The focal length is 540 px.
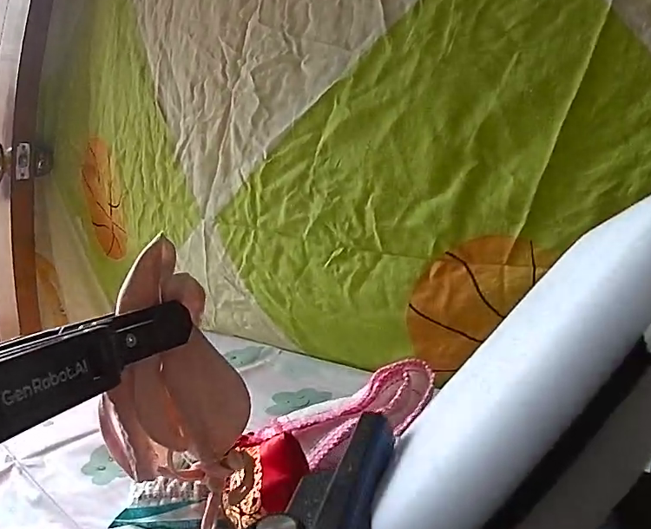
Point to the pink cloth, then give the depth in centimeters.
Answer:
[186,404], 21.9 centimeters

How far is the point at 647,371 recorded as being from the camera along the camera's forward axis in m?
0.069

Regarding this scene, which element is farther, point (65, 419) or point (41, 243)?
point (41, 243)

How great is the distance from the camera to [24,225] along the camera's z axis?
0.767 meters

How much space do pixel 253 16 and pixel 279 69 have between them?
0.075 metres

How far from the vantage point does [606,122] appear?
332 millimetres

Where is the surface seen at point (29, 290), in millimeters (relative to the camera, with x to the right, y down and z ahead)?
(-499, 34, 787)

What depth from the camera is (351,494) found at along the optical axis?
8.9 centimetres

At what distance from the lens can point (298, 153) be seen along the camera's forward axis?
0.488 metres

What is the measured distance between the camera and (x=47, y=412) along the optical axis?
13.2cm

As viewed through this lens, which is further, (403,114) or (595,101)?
(403,114)

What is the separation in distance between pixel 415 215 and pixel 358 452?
1.117 feet

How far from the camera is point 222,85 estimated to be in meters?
0.534

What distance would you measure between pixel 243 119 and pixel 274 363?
0.250 meters

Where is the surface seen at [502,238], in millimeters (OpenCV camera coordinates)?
(134, -20, 390)

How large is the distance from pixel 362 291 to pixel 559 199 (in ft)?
0.627

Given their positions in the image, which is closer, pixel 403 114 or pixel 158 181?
pixel 403 114

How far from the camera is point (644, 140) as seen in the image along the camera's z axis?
31.7cm

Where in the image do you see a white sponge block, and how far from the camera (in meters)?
[559,387], 0.073 meters
